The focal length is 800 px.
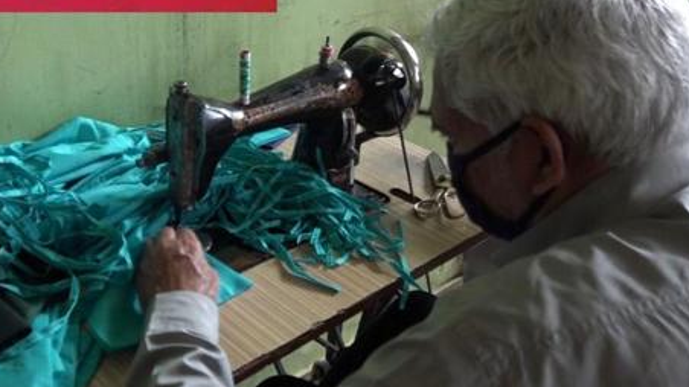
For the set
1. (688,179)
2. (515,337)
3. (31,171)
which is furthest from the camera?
(31,171)

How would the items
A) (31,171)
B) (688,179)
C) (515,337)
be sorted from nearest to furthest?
(515,337) < (688,179) < (31,171)

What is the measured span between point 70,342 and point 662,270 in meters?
0.68

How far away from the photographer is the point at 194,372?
901 mm

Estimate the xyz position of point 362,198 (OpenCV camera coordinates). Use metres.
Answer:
(0.03, 0.01, 1.34)

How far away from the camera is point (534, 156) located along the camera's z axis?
32.8 inches

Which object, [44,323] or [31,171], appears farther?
[31,171]

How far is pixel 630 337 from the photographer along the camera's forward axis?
675mm

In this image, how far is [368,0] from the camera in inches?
70.4

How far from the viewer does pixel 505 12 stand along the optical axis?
0.78m

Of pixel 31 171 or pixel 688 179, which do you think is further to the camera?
pixel 31 171

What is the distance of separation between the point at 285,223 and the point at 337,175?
14 cm

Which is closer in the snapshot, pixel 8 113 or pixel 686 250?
pixel 686 250

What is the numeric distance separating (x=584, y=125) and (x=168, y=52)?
920 millimetres

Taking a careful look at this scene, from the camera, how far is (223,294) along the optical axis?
43.1 inches

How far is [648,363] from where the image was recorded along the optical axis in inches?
26.3

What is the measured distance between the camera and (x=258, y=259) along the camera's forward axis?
3.90ft

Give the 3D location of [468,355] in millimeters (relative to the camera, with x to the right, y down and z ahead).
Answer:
(102, 134, 665)

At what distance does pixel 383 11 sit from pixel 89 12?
28.5 inches

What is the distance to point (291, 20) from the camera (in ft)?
5.40

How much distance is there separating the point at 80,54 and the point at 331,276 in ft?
1.97

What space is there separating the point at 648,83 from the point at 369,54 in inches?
23.8

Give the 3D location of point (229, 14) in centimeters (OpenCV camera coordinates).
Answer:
(-22, -34, 153)
